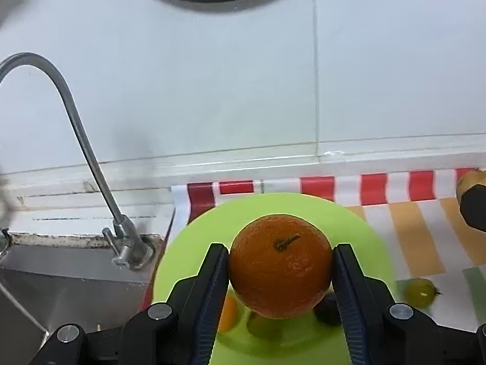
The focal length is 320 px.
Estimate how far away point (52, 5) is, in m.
0.244
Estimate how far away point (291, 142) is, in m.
0.366
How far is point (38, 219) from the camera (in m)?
0.376
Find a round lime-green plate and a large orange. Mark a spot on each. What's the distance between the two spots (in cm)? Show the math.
Round lime-green plate: pixel (302, 353), depth ≈ 21.9 cm
Large orange: pixel (278, 257), depth ≈ 10.3 cm
Offset across the image ≈ 11.5 cm
Depth offset = 21.9 − 10.3 = 11.6 cm
Distance = √(offset across the image² + depth offset²) = √(11.5² + 11.6²) = 16.3 cm
